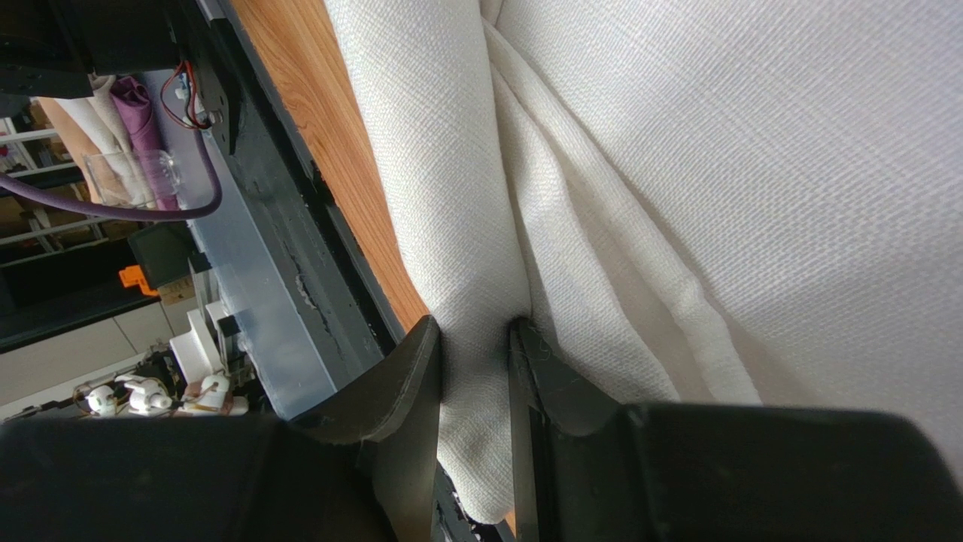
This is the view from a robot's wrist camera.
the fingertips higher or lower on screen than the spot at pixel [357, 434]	Higher.
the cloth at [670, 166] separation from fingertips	3.0 in.
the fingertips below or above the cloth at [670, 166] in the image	Below.
